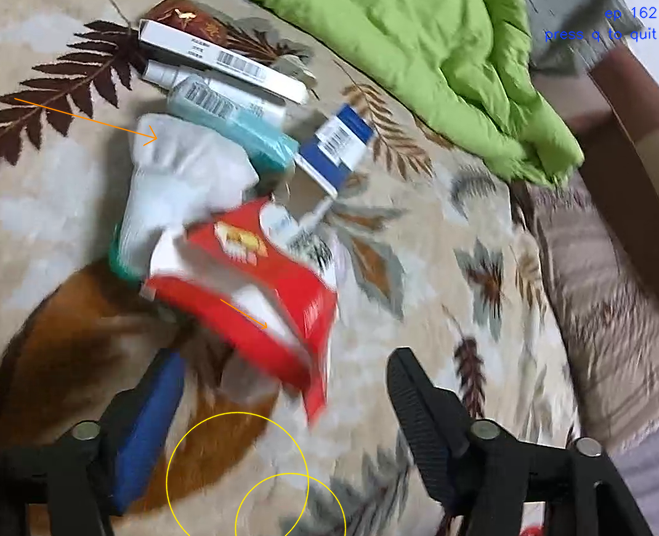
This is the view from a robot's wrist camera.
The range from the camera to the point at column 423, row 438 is 8.6cm.
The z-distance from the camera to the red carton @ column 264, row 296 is 13.3cm.
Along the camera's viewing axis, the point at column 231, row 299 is 12.5cm out.
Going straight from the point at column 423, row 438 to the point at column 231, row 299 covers 7.6cm.
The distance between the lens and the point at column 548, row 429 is 42.0cm.
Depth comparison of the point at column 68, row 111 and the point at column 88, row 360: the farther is the point at column 68, row 111.
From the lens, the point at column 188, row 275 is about 12.7cm away.
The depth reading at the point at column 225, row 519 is 13.4cm.
